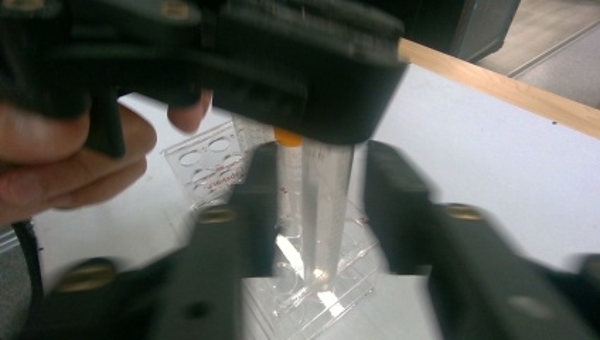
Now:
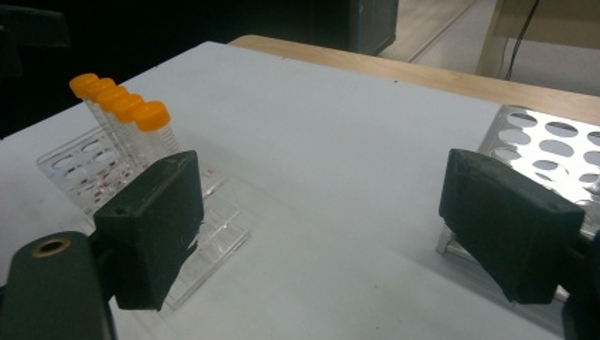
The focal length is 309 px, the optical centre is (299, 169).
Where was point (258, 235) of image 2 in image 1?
[382, 292]
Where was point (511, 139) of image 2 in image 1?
out of view
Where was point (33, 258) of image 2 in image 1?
on the gripper
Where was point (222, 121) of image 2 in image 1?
hidden
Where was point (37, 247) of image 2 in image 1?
on the gripper
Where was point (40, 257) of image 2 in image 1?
on the gripper
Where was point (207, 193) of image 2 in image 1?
[362, 253]
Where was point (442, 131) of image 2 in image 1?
out of view
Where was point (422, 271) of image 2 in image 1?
out of view
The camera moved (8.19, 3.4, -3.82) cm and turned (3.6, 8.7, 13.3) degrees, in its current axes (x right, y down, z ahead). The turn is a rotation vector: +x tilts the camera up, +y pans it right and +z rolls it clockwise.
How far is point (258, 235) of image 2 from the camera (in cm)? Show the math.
In image 1: (382, 292)
Lens distortion: small
With the camera's turn undone = (382, 292) rotated by (-3.6, -8.7, -13.3) degrees = (363, 293)
Shift in x = 363 − 258 = 105 px
Pixels from centre = 363 − 299 = 64 px
Depth = (focal length × move right − pixels from centre × move ahead) / shift = (309 × 8.19 − 64 × (-3.82)) / 105 = (2530.71 − (-244.48)) / 105 = 2775.19 / 105 = 26.4 cm
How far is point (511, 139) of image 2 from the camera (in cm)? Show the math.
In image 1: out of view, so can't triangulate
Depth ≈ 20.9 cm
